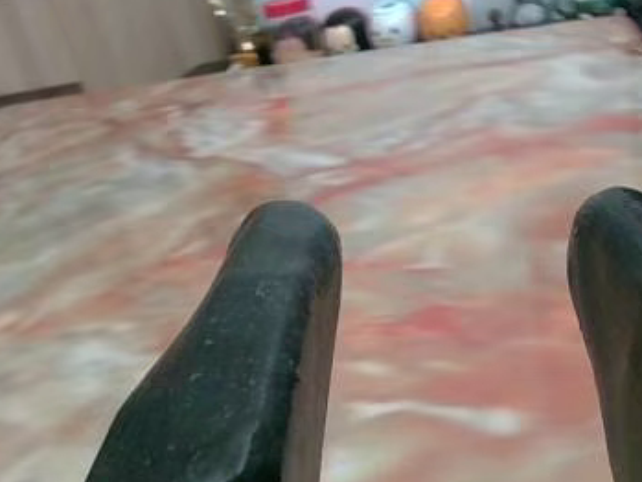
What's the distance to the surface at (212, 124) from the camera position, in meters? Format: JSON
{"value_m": 0.771}

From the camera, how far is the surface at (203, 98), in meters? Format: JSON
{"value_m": 0.873}

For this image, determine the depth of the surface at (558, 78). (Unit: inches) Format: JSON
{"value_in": 26.8}

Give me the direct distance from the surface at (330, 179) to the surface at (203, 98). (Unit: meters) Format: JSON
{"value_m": 0.359}

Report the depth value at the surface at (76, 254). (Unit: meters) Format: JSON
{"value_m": 0.540}

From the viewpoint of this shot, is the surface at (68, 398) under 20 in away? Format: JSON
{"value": true}

